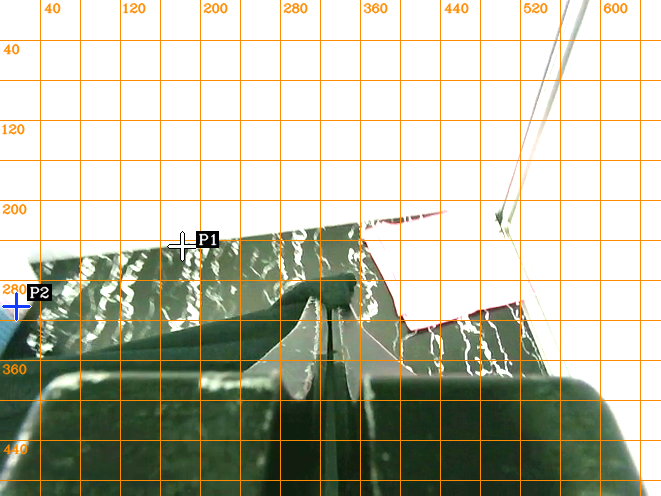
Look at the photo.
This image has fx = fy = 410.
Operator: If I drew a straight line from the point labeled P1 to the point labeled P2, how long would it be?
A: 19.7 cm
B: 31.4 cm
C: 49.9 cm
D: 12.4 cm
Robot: B
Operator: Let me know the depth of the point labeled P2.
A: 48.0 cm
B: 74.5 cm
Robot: B
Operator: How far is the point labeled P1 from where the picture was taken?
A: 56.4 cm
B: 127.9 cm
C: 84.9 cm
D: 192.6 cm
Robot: C
